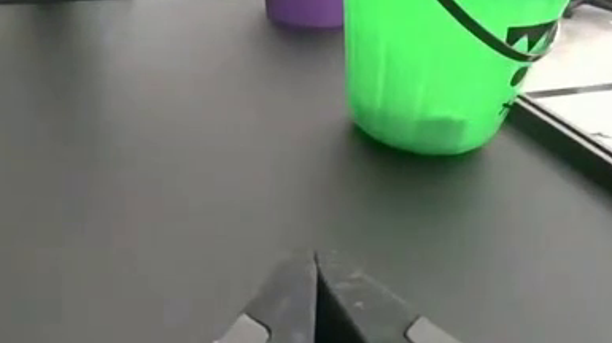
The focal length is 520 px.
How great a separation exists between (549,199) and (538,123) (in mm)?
93

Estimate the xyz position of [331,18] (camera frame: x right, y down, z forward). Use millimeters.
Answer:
(29, -180, 614)

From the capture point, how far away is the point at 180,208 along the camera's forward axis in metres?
0.311

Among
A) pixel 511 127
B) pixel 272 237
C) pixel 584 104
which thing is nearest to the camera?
pixel 272 237

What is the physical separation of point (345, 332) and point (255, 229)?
0.230 meters

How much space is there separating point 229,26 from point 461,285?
0.428 meters

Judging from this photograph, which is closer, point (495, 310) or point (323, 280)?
point (323, 280)

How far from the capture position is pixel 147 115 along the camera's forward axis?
0.405 meters

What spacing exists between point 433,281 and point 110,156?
22.7 centimetres

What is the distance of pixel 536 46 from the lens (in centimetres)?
31.3

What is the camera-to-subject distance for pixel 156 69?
479 millimetres

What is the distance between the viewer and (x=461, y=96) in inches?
13.21

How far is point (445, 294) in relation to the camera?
0.274 m

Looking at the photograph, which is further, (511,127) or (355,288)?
(511,127)

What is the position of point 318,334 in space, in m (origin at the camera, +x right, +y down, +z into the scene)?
(0.002, 0.028, 0.089)

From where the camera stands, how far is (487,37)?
287mm

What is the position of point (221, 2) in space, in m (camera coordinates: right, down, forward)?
(-0.111, -0.222, 0.674)

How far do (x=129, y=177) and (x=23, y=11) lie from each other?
0.383m

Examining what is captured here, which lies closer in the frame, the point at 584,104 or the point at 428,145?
the point at 428,145

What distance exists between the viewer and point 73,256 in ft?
0.883

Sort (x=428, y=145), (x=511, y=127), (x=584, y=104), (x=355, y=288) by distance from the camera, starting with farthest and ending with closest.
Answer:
(x=584, y=104), (x=511, y=127), (x=428, y=145), (x=355, y=288)

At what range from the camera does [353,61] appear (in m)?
0.374

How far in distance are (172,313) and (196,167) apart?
0.128 metres
